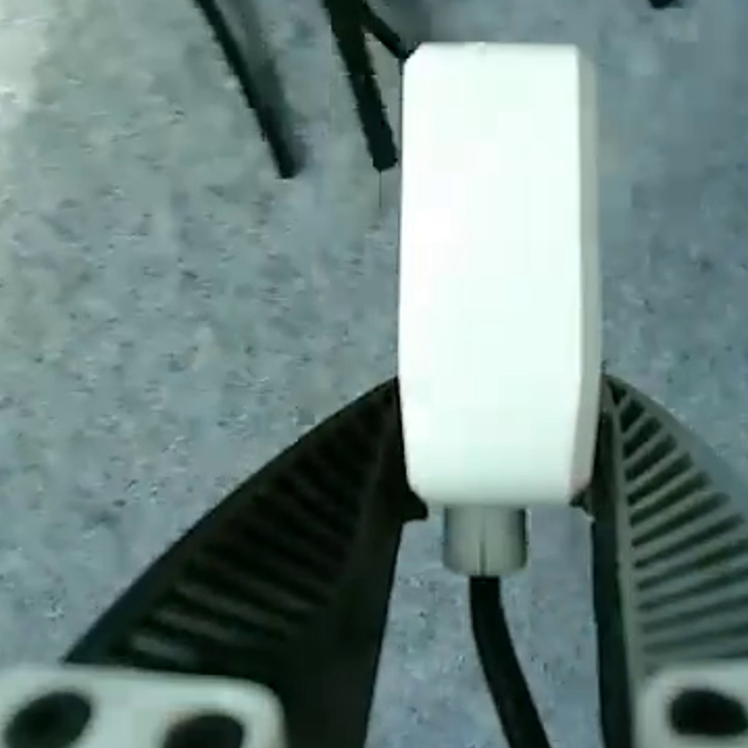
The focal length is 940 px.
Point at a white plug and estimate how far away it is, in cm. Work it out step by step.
Location: (494, 255)
Endpoints: (500, 44), (500, 505)
Size in the image = 505 - 44 = 461 px
Actual size ≈ 5.3 cm
Depth = focal length × actual size / size in the image = 940 × 5.3 / 461 = 10.8 cm
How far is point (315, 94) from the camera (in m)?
0.19
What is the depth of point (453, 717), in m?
0.28
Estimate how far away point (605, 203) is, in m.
0.21
